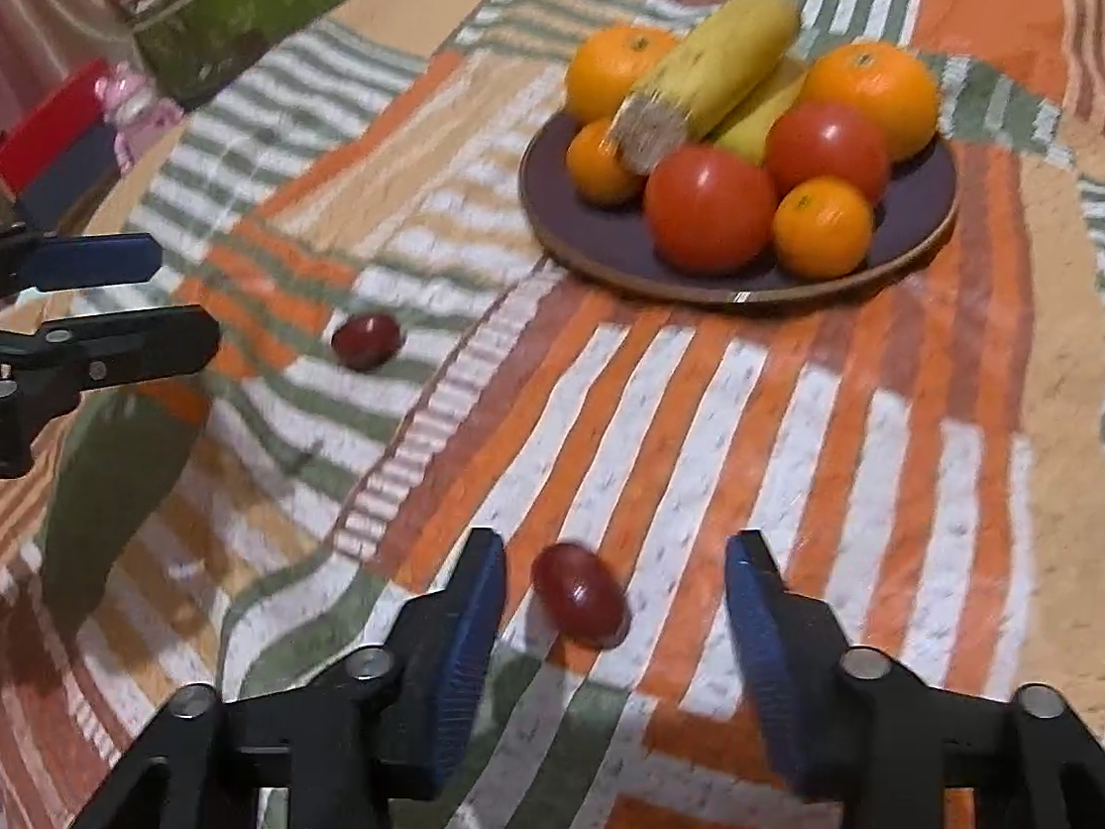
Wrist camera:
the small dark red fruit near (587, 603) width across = 1.8 cm
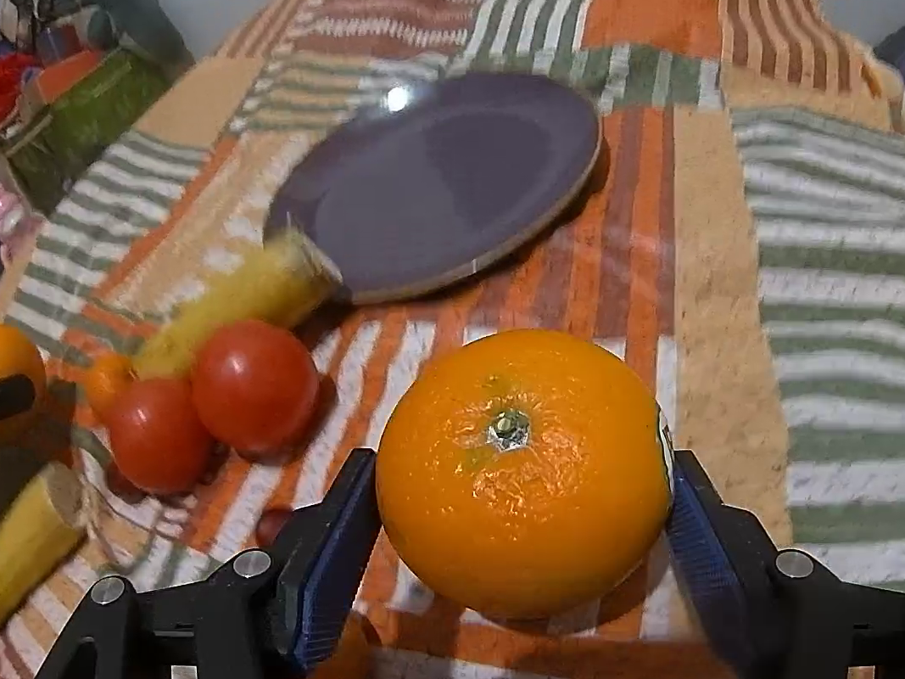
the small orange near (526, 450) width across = 6.0 cm
